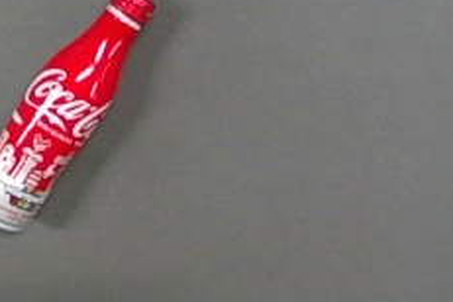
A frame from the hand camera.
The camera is 0.554m above the table.
